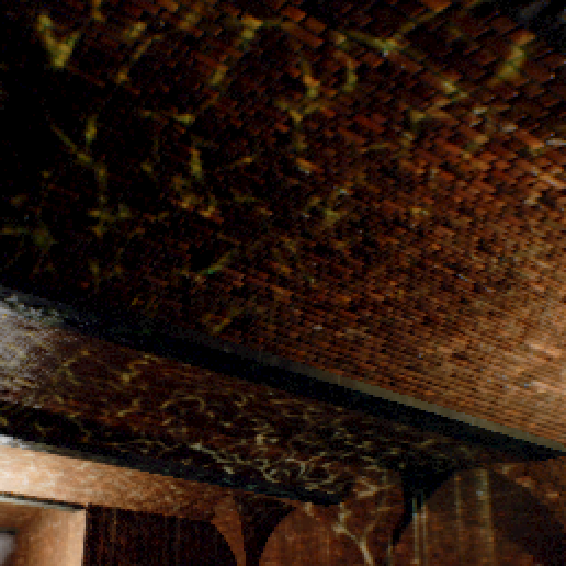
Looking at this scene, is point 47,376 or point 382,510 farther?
point 382,510

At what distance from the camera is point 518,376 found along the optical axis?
9680mm

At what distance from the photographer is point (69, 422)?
11057 millimetres

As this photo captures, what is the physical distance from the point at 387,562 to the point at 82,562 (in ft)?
23.3

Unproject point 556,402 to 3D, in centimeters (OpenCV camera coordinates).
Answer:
(375, 178, 1042)

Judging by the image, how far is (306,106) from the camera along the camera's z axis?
215 inches

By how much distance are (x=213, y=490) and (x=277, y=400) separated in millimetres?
6644

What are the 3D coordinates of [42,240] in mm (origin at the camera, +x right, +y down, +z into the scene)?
(-2223, -373, 6448)

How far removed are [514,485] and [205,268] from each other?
8878mm

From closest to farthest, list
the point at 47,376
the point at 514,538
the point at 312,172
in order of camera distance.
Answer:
the point at 312,172 < the point at 47,376 < the point at 514,538

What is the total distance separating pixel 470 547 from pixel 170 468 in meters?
6.00

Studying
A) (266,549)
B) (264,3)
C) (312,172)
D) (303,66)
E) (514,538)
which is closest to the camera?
(264,3)

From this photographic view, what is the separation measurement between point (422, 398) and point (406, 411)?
26 centimetres

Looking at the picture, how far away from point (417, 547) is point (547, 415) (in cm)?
517

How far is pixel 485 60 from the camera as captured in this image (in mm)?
4917

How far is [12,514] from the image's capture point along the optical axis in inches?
737

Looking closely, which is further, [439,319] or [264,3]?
[439,319]

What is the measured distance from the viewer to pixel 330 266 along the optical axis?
7.35 metres

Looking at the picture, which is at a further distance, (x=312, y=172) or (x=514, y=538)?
(x=514, y=538)

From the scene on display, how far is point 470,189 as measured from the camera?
6358mm

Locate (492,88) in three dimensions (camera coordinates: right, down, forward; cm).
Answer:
(129, -116, 517)

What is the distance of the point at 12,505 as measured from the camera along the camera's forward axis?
18.1m

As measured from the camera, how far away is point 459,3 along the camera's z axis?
14.7 feet
